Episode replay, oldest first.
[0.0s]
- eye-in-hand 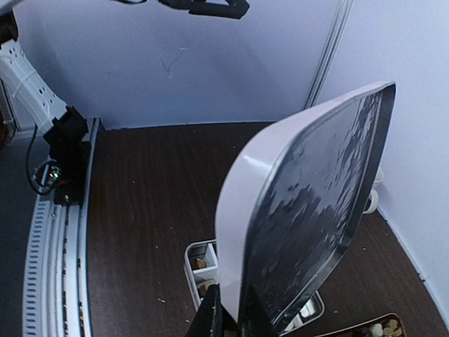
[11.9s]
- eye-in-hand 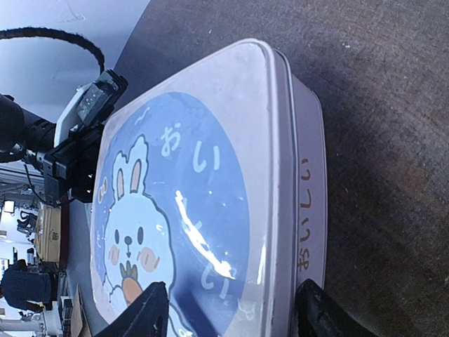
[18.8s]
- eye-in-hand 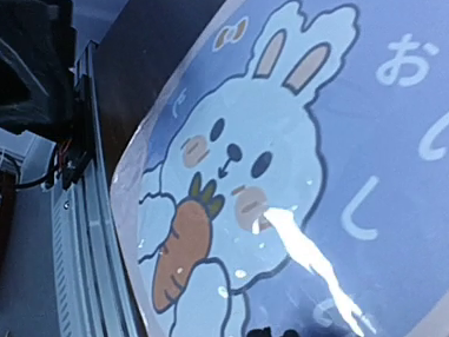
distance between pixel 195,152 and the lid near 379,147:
81 mm.
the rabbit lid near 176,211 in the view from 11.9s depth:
102 mm.
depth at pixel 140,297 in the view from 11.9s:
76 mm.
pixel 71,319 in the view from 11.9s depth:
528 mm.
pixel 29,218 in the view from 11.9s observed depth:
2209 mm.
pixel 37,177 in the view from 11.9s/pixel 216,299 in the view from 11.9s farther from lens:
Pixel 37,177 in the view from 11.9s.
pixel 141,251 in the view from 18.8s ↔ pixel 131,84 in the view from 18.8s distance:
285 mm.
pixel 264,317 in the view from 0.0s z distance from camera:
66 mm.
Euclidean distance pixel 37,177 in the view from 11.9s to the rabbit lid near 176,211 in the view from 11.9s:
742 mm.
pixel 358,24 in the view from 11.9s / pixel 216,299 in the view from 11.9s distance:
169 mm.
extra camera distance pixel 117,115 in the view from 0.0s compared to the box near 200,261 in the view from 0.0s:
276 mm.
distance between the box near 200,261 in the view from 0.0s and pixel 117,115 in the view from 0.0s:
504 mm.
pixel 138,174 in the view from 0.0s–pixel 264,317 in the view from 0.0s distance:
499 mm.
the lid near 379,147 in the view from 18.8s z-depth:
95 mm.
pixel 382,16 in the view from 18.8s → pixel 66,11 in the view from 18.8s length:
197 mm.
